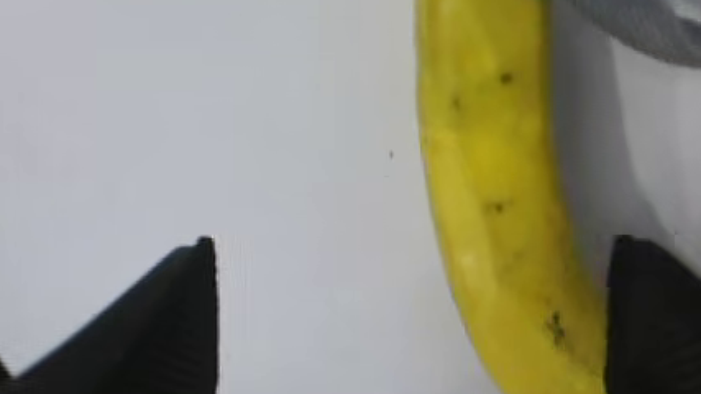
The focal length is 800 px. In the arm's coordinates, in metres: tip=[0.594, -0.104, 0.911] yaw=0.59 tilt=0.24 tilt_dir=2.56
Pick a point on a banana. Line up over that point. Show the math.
Banana: pixel (531, 304)
Going straight down, the gripper lands at: (427, 187)
Error right in the image ≈ 0.023 m
Error up in the image ≈ -0.025 m
Image right, in the arm's axes = (cos(yaw), sin(yaw)) = (cos(0.59), sin(0.59)) = (0.831, 0.556)
Image up, in the arm's axes = (-sin(yaw), cos(yaw)) = (-0.556, 0.831)
Move = error right * image right + error up * image up = 0.023 * (0.831, 0.556) + (-0.025) * (-0.556, 0.831) = (0.033, -0.008) m
Goal = tip + move = (0.594, -0.104) + (0.033, -0.008) = (0.627, -0.112) m
Distance to move = sqrt(0.033^2 + (-0.008)^2) = 0.034 m
Lined up already (within 0.02 m)? 0.034 >= 0.02, so no
